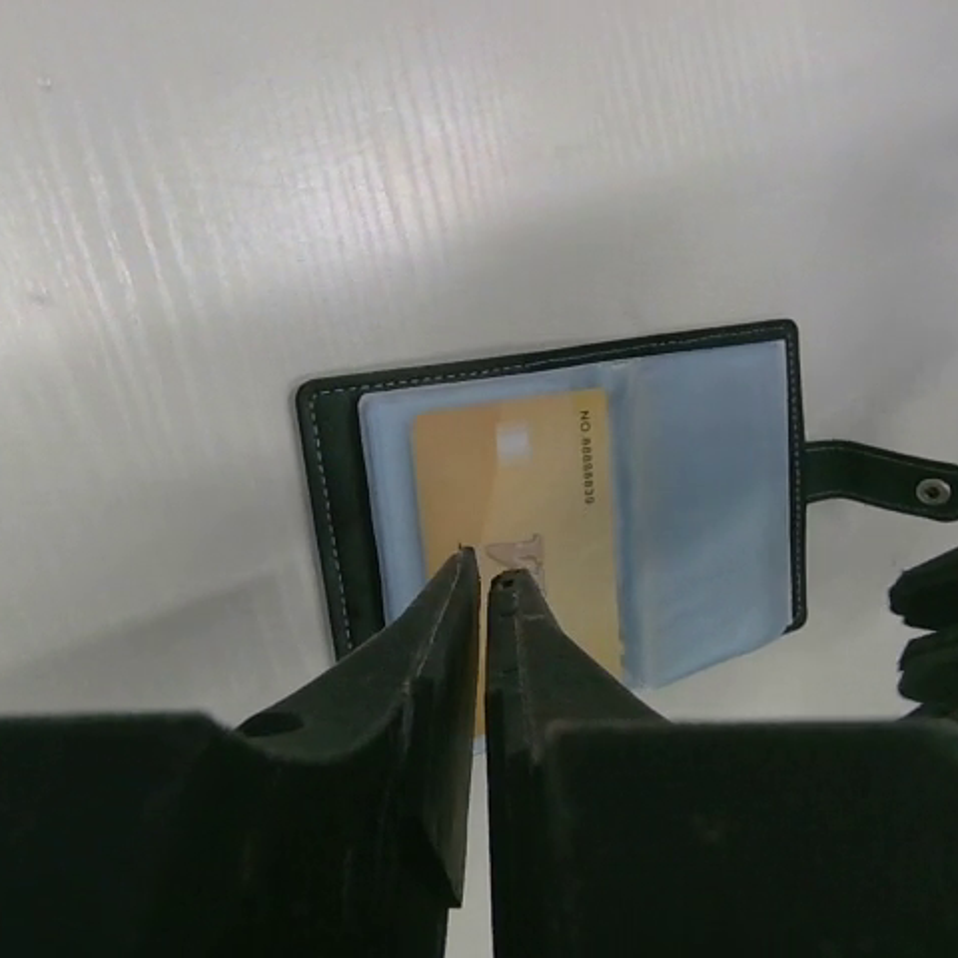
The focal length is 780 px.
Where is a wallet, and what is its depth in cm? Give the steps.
Position in the image: (715, 474)
Edges: (622, 339), (666, 681)
Size in pixels = √((666 - 622)² + (681 - 339)²) = 345 px
True size ≈ 10.1 cm
Depth = focal length · true size / size in pixels = 780 · 10.1 / 345 = 22.8 cm
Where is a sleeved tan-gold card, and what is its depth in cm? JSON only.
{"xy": [509, 474], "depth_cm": 19.5}
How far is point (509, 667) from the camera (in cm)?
9.5
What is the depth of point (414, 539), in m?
0.188
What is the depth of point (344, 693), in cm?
8.6
